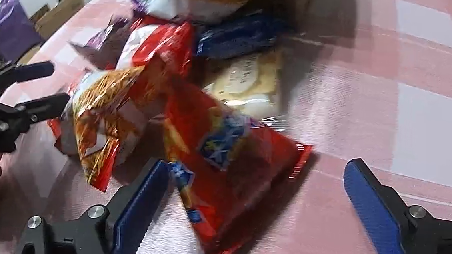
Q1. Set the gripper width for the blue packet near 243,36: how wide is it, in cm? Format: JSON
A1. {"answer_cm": 3.2}

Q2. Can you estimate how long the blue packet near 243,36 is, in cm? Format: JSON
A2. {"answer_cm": 8.3}

